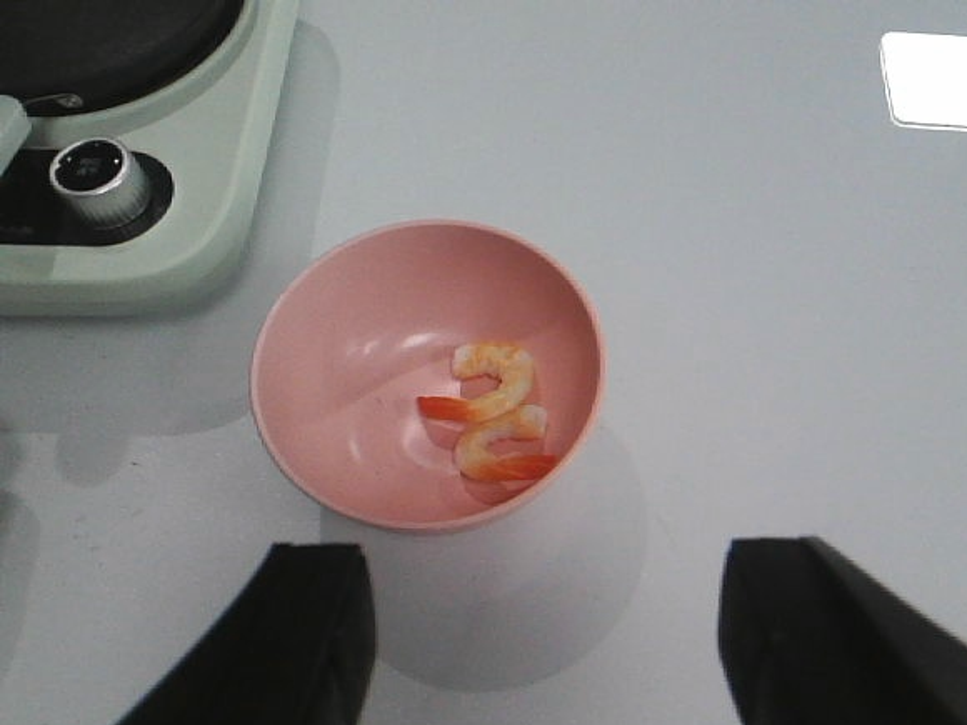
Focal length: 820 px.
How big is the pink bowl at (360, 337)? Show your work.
Real size ≈ 13.4 cm
Opposite edges: (250, 375), (602, 375)
Size in pixels = 602 - 250 = 352 px
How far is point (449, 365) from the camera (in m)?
0.37
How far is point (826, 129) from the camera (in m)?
0.45
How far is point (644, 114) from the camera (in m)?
0.46
